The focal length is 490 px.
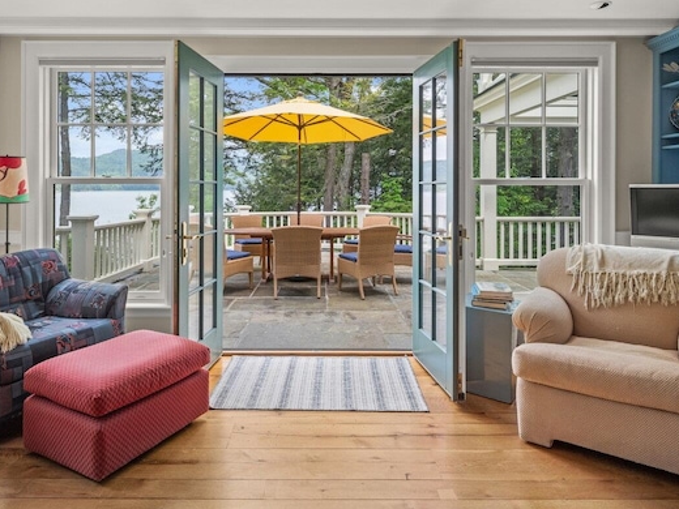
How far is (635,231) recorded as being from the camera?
11.8 ft

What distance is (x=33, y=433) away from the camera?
6.97 ft

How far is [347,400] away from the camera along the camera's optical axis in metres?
2.86

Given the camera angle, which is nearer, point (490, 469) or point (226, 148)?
point (490, 469)

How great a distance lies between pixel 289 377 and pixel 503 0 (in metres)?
2.78

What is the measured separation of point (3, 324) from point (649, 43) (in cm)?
445

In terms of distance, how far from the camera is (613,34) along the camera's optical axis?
3577 mm

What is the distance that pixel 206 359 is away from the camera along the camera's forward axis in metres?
2.51

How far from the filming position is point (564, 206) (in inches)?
169

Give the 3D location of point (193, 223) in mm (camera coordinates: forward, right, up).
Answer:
(3269, -981, 207)

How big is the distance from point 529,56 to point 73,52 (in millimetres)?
3329

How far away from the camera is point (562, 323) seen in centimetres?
251

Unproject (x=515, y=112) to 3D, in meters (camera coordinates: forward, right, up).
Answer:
(3.77, 1.34, 1.08)

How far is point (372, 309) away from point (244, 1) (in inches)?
123

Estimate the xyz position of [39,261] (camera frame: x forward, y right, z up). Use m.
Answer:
(2.97, -1.85, -0.04)

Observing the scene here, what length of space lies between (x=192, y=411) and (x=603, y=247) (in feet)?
7.80

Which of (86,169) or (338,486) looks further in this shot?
(86,169)

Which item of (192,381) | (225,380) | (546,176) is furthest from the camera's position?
(546,176)

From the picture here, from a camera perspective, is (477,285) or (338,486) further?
(477,285)

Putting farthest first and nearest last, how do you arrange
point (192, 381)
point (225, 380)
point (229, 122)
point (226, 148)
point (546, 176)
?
point (226, 148) → point (229, 122) → point (546, 176) → point (225, 380) → point (192, 381)

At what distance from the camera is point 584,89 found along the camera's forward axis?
3.76m

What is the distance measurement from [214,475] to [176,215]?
148cm

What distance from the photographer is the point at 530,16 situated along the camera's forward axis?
135 inches
